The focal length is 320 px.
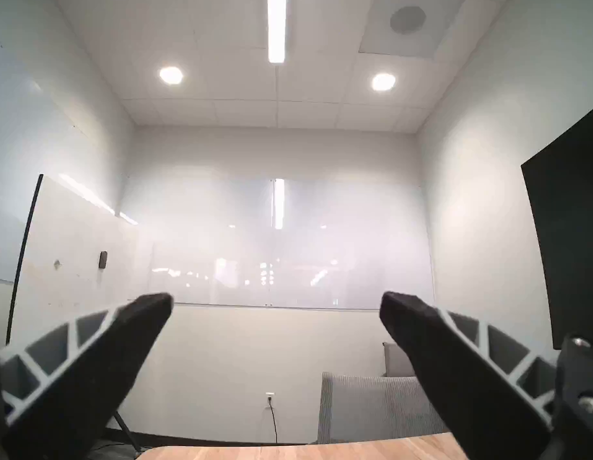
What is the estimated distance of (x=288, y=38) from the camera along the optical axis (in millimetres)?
2180

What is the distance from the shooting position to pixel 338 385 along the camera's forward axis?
122.2 centimetres

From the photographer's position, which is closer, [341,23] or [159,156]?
[341,23]

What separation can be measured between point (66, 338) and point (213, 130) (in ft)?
11.390

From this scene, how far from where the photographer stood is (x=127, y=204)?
2979 millimetres

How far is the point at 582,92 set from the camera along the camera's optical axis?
1266 mm

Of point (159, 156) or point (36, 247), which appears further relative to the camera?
point (159, 156)

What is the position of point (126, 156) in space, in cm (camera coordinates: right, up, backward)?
(-174.7, 74.5, -303.8)

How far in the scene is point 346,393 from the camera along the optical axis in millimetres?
1209

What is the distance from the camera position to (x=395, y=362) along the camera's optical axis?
259.2 cm

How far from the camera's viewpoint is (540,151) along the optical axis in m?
1.465

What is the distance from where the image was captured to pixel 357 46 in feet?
7.384

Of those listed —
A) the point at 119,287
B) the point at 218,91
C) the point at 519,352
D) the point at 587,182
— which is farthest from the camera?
the point at 218,91

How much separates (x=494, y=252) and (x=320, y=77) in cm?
189.8

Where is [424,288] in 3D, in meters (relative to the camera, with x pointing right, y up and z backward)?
(1.186, -0.545, -2.914)

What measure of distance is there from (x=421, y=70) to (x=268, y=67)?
1.266 meters

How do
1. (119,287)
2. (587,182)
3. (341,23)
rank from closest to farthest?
1. (587,182)
2. (341,23)
3. (119,287)

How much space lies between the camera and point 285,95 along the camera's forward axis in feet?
9.181

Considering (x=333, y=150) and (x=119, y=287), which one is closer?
(x=119, y=287)

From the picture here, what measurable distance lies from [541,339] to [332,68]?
7.756 feet

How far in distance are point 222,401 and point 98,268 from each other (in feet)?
4.867

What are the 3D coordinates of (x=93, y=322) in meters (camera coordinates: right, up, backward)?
(-0.054, -0.025, -0.078)

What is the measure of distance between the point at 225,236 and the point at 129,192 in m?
1.113
